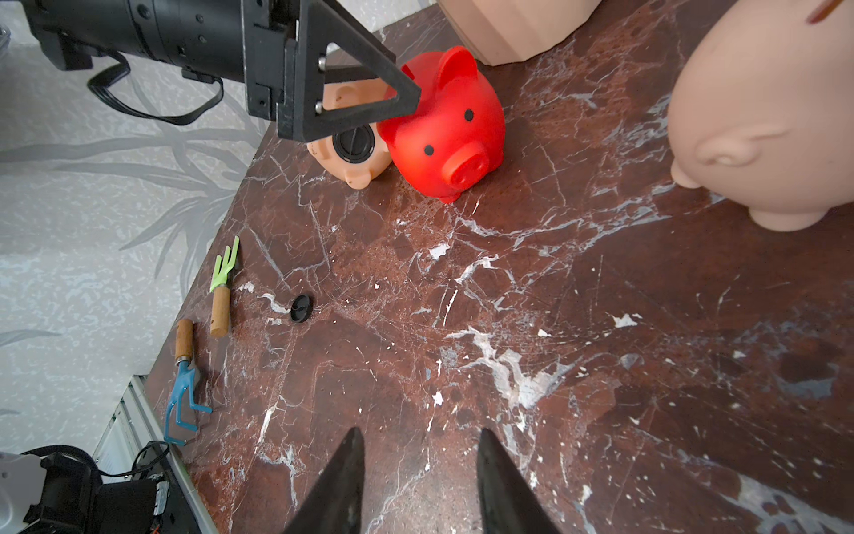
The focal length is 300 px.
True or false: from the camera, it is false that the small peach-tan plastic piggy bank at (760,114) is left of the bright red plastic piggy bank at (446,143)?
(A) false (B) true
(B)
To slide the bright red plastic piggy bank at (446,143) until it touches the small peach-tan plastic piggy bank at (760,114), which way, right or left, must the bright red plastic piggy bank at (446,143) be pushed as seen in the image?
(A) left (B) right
(B)
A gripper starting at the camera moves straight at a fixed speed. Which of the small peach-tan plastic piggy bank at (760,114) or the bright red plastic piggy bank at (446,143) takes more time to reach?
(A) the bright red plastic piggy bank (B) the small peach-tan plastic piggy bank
(A)
